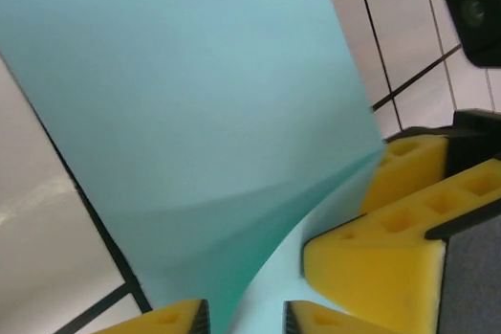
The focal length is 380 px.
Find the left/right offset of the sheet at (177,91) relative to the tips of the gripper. left: 0.024 m
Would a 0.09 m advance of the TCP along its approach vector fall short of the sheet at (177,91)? no
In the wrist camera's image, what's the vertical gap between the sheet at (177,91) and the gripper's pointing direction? up: 0.041 m
